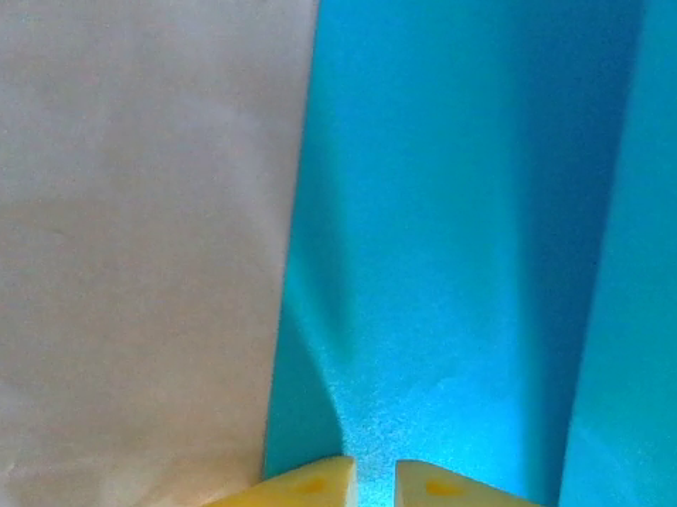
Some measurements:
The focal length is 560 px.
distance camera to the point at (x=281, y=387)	79 millimeters.
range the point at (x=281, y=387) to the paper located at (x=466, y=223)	36 millimeters.
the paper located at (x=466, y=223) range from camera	81 millimeters.
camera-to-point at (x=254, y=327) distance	74 millimeters.
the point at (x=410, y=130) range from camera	73 millimeters.
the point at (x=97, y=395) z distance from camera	67 millimeters.
